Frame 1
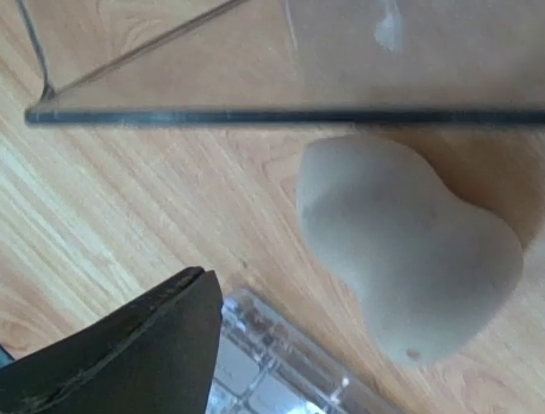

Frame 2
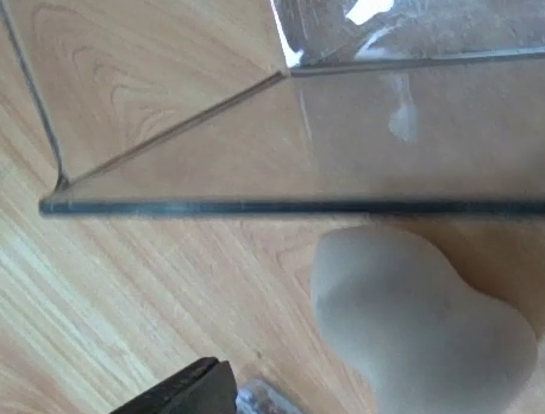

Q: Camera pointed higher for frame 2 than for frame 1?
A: Yes
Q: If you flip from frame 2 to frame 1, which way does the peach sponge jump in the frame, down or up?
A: Up
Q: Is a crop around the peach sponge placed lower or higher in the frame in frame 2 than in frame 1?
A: Lower
